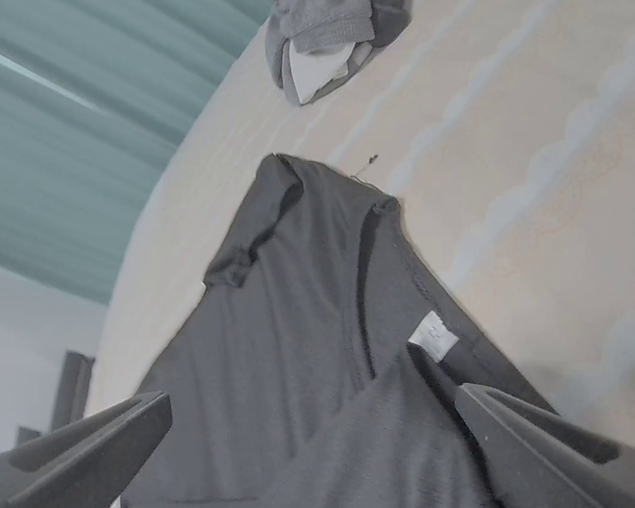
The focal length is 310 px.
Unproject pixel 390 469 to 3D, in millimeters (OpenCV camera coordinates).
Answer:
(33, 97, 126)

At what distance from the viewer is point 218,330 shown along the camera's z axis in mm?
309

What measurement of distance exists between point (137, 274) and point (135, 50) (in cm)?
111.5

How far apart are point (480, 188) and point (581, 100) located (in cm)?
7.0

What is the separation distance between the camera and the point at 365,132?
244 mm

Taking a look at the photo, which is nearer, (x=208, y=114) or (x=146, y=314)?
(x=146, y=314)

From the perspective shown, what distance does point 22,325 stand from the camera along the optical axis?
1763 millimetres

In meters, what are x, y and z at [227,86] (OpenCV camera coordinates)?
(-0.296, -0.552, 0.935)

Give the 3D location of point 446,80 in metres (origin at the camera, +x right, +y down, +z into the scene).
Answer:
(0.091, -0.120, 0.194)

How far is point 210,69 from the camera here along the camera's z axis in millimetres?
1347

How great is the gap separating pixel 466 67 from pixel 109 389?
0.927m

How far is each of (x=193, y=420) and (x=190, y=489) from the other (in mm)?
67

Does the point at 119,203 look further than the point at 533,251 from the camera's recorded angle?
Yes

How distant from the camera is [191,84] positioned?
1.379m

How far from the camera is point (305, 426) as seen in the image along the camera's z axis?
17.7 centimetres

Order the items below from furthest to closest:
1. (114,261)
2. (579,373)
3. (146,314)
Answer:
1. (114,261)
2. (146,314)
3. (579,373)

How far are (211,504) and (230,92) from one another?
2.931 feet

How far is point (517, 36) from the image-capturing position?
0.156m

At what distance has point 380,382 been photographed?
145mm

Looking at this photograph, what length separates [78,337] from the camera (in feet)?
6.834

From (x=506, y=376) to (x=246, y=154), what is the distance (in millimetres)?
436

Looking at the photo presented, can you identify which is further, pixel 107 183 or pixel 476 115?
pixel 107 183

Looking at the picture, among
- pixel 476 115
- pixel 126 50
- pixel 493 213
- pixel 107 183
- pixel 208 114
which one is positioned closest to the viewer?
pixel 493 213
